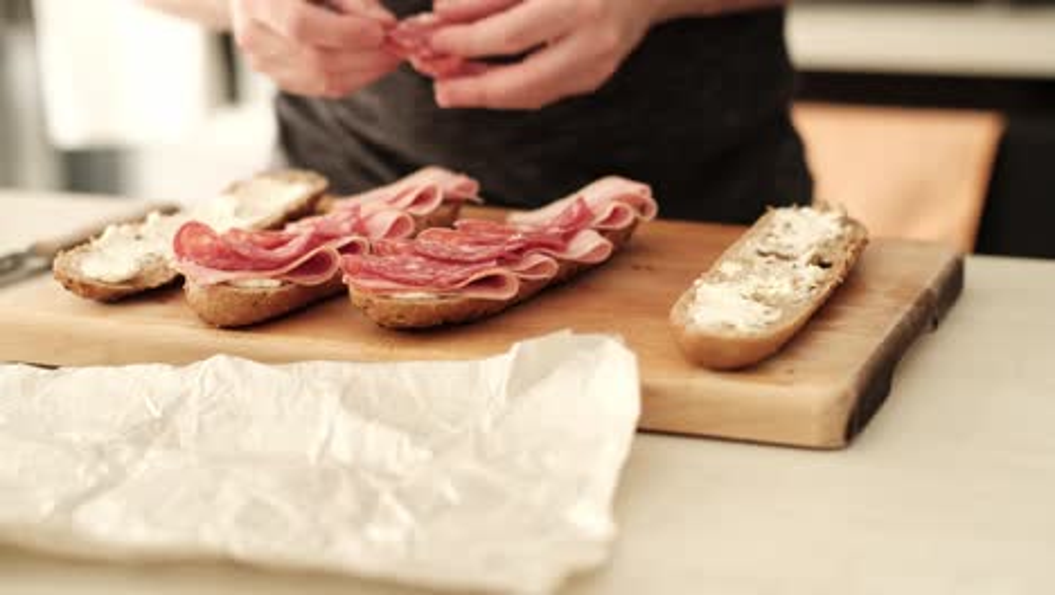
* **the open-faced sandwich at (494, 258) depth (from camera) (meters):** 1.3
* **depth reading for the baguette half at (458, 303) (meters):** 1.3
